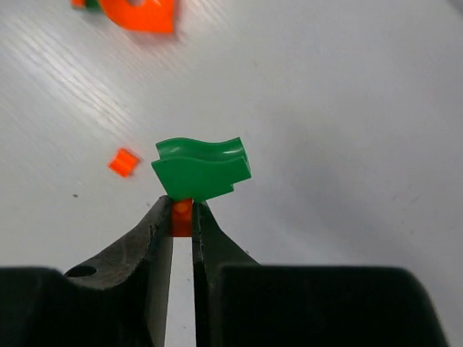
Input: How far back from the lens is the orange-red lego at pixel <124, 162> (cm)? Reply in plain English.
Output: The orange-red lego at pixel <124, 162> is at a depth of 26.2 cm.
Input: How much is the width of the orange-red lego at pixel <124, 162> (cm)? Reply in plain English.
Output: From the image, the width of the orange-red lego at pixel <124, 162> is estimated at 1.6 cm.
